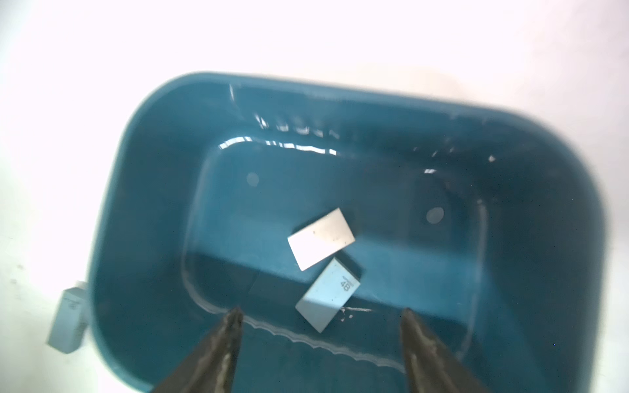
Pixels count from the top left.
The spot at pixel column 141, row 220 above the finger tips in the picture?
yes

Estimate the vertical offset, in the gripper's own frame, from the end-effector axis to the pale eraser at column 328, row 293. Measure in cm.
3.9 down

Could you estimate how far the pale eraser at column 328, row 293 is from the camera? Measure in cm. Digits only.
15.5

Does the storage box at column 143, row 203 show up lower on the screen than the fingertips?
no

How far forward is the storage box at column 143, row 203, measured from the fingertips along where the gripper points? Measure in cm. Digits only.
6.2

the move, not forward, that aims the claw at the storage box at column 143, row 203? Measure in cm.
11.4 left; 1.9 up

